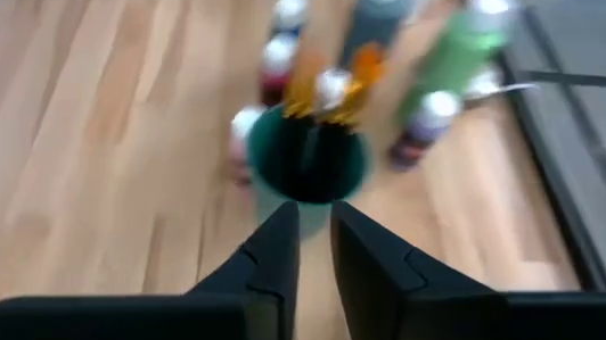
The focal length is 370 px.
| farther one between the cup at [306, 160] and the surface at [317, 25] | the surface at [317, 25] |
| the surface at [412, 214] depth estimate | 379 mm |
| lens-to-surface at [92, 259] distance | 314 mm |
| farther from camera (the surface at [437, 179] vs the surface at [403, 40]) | the surface at [403, 40] |
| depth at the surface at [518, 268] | 366 mm |
